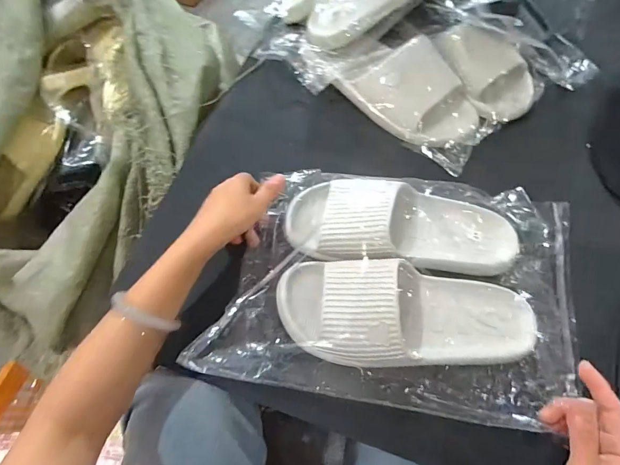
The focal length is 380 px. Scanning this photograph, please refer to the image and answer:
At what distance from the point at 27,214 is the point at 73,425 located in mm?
539

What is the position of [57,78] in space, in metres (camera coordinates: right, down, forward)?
(-0.413, -0.252, 0.615)

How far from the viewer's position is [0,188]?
719mm

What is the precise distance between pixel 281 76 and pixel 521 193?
359mm

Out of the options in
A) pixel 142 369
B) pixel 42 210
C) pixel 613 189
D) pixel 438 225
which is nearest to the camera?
pixel 142 369

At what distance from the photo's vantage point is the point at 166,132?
55.3cm

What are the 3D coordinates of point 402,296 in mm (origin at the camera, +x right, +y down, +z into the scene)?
(98, 68, 401)

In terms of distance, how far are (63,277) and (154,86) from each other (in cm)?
29.8

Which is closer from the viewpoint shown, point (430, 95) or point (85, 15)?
point (430, 95)

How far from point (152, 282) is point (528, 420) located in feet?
1.174

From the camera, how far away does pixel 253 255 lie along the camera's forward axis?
42.7 centimetres

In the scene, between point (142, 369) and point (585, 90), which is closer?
point (142, 369)

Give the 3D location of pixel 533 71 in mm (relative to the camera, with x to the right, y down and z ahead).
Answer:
(327, -235, 551)

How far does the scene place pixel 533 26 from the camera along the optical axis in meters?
0.586

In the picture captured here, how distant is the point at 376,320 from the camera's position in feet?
1.159

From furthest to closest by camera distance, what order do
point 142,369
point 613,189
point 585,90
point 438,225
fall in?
point 585,90, point 613,189, point 438,225, point 142,369

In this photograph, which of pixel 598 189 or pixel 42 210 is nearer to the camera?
pixel 598 189

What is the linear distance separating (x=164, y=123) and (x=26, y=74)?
0.317 meters

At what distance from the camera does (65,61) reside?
0.740 m

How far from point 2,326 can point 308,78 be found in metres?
0.610

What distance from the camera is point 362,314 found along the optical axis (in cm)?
36.3

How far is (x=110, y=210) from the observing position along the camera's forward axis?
20.53 inches

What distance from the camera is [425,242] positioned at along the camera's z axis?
42.8 cm
